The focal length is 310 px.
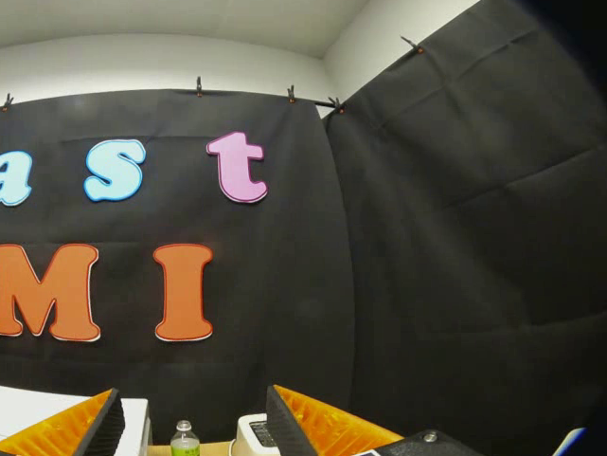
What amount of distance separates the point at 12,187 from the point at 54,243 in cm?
27.7

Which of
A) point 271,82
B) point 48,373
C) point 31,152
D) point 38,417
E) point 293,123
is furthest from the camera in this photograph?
point 271,82

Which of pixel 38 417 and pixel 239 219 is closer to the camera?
pixel 38 417

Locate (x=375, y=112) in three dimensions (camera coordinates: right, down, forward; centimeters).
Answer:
(30.0, -47.5, 104.4)

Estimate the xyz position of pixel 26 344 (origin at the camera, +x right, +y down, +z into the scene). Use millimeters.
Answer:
(-721, 361, 500)

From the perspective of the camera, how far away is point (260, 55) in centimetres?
194.6

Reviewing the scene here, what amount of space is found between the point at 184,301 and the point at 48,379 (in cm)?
48.3

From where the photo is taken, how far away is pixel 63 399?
1.221ft

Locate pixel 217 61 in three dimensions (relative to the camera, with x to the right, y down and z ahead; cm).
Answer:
(-45.4, -129.2, 172.0)

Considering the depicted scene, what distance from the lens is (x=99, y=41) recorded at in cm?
133.8

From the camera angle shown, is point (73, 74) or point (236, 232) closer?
point (236, 232)

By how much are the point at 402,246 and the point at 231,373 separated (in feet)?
2.128

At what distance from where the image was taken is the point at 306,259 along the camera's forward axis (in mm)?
952

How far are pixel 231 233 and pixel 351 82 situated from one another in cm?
175.5

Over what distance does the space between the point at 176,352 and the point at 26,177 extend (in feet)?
2.529

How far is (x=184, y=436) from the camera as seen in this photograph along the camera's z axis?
17.03 inches

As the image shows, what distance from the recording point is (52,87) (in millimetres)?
1093

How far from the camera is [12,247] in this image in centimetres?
55.4

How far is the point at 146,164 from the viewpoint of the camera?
2.680ft

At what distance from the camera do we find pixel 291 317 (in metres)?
0.870

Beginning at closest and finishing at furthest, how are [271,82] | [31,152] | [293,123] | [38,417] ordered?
[38,417], [31,152], [293,123], [271,82]

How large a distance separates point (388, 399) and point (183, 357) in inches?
24.94

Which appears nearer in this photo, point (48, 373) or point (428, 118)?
point (48, 373)
